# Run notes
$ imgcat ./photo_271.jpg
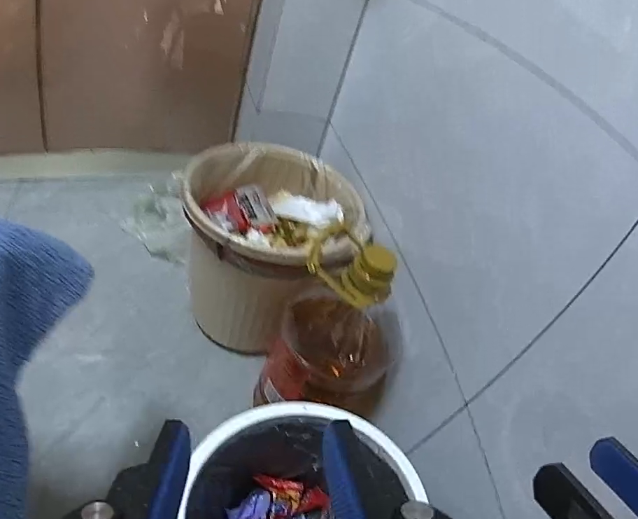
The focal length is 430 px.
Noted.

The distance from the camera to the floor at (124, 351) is 66 centimeters.
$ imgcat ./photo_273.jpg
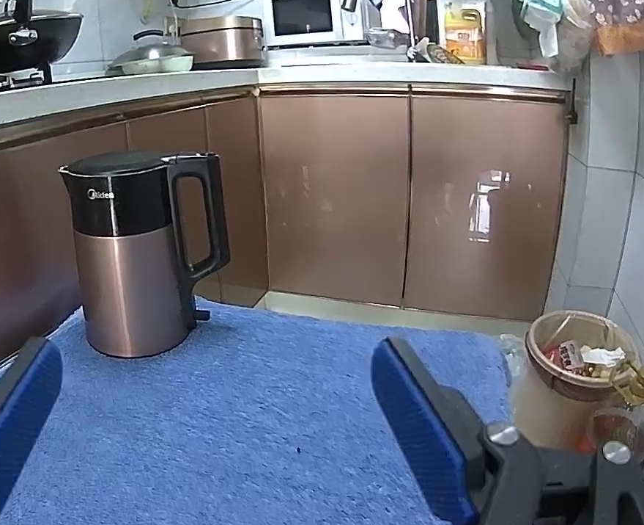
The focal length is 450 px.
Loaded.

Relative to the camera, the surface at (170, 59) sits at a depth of 129 centimeters.
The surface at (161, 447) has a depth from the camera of 39 centimeters.
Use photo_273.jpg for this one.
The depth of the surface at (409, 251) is 132 centimeters.
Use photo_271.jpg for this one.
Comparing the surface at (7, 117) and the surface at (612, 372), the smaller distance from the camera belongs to the surface at (612, 372).
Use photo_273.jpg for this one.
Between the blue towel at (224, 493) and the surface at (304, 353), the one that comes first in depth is the blue towel at (224, 493).
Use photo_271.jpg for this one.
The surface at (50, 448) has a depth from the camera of 50 centimeters.
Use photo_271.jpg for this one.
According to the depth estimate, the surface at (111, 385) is 61 centimeters from the camera.
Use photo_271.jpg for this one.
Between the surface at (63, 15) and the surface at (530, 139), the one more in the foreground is the surface at (530, 139).
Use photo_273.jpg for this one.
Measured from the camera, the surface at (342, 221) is 134 centimeters away.
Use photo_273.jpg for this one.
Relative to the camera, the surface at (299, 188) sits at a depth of 134 centimeters.
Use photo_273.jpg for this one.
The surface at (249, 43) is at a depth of 151 centimeters.
